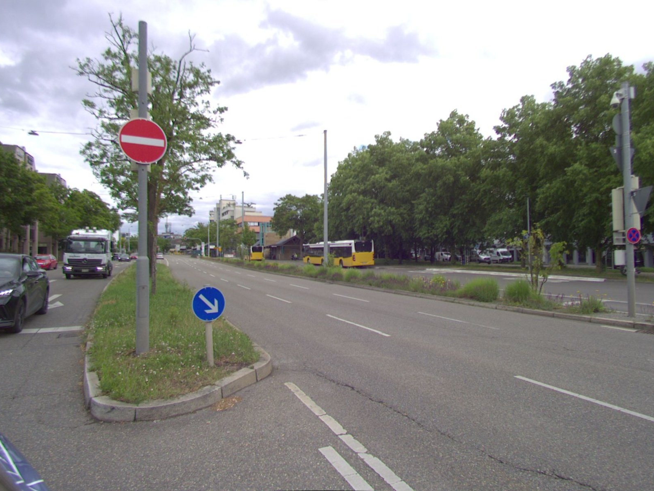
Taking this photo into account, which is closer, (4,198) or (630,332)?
(630,332)

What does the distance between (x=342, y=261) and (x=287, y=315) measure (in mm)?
34327

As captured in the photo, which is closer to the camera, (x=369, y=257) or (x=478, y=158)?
(x=478, y=158)

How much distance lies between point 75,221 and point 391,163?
4586cm

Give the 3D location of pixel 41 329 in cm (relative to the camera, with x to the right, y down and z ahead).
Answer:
(-612, 176, 874)

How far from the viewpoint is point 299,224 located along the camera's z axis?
254 feet

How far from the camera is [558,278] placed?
27335 millimetres

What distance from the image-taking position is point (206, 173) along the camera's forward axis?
11.4 metres

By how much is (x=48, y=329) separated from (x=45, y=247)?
73.6 metres

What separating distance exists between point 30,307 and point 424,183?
38.5 meters

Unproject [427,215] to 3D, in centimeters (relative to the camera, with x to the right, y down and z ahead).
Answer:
(1027, -295, 4166)

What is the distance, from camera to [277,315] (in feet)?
37.0

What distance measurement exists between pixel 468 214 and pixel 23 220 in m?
50.1

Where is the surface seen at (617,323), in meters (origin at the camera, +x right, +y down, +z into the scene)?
(7.32, 1.92, 10.30)

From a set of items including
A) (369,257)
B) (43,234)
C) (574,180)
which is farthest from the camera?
(43,234)

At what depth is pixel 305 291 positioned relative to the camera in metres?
20.6

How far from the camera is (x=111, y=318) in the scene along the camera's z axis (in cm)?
856

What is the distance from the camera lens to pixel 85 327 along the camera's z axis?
8.90m

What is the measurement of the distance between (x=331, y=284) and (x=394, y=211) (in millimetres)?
19557

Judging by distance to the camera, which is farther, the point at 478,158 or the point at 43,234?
the point at 43,234

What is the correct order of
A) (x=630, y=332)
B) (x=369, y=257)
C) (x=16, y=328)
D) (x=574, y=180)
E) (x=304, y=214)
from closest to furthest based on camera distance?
(x=16, y=328)
(x=630, y=332)
(x=574, y=180)
(x=369, y=257)
(x=304, y=214)

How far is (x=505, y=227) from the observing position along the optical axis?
3444 centimetres

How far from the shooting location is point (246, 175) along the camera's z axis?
42.0 feet
